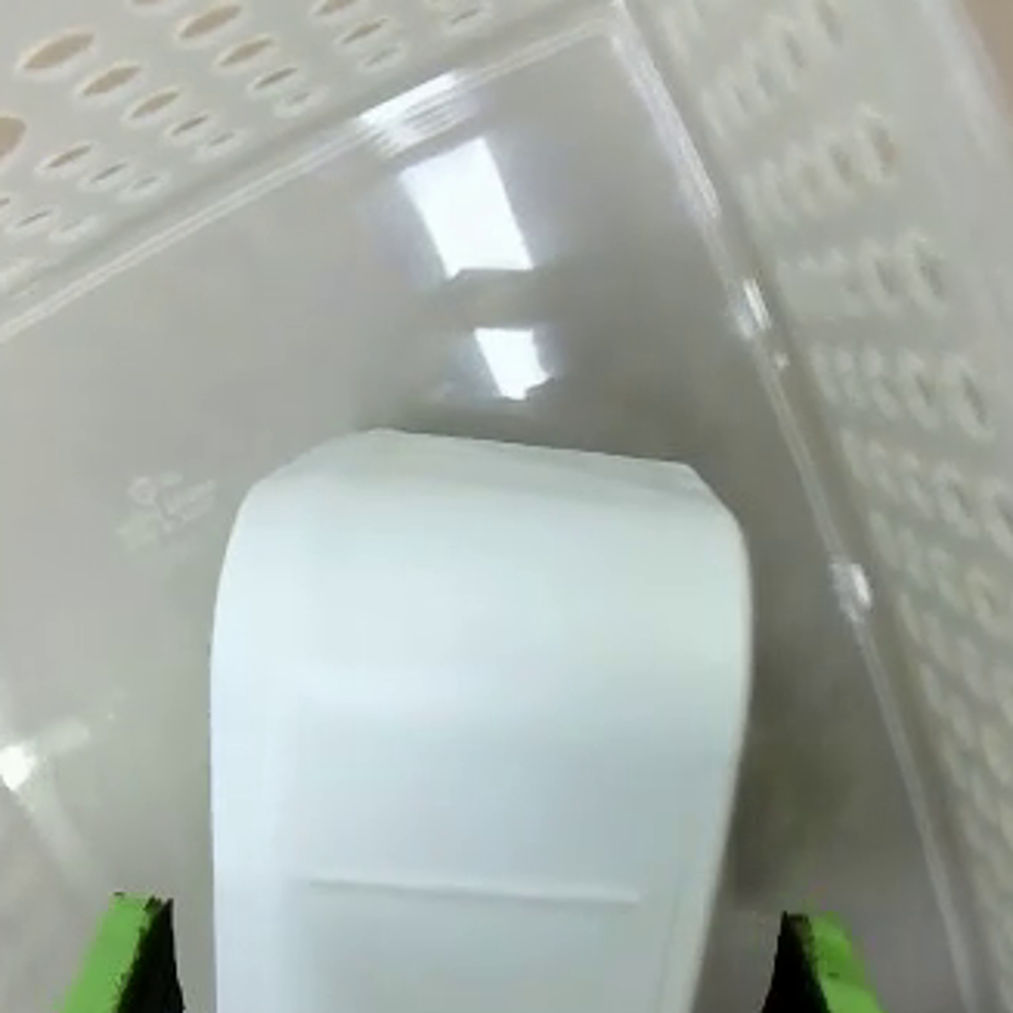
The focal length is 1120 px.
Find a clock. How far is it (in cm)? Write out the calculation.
Position in the image: (484, 720)
Edges: (215, 867), (720, 867)
Apparent size = 720 - 215 = 505 px
Actual size: about 4.4 cm
Distance = focal length * actual size / apparent size = 1120 * 4.4 / 505 = 9.8 cm
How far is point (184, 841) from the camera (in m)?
0.185
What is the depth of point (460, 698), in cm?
9.0
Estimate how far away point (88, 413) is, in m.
0.167
